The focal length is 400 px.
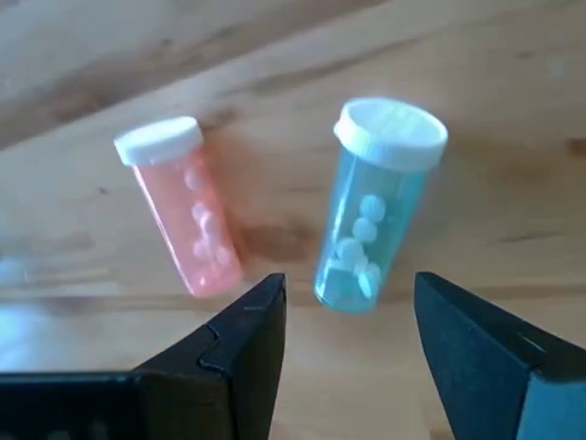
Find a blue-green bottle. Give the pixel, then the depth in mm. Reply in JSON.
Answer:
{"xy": [371, 209], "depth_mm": 106}

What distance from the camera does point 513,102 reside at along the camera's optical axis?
0.092 meters

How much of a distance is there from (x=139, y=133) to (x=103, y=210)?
2.70 inches

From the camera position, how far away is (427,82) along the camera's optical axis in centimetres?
9.9

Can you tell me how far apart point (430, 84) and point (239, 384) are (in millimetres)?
83

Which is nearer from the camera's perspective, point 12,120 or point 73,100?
point 73,100

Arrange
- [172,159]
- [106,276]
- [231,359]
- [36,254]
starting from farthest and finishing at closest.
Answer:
[36,254] > [106,276] > [172,159] > [231,359]

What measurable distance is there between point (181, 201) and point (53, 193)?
0.095 m

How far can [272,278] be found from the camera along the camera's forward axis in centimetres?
10.2

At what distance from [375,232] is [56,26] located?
0.134 metres

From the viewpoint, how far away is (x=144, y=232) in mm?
182

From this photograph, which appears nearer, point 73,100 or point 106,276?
point 73,100

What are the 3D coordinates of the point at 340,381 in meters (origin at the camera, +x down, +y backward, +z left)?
(0.072, -0.174, -0.021)

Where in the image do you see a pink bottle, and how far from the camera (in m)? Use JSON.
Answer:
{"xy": [181, 204], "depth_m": 0.144}

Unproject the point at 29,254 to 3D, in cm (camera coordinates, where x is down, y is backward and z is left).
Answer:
(2.0, -24.0, 15.3)

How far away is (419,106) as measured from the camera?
0.103m

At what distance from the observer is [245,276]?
167mm

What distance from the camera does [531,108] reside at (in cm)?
9.1

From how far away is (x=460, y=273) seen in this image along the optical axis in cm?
12.1
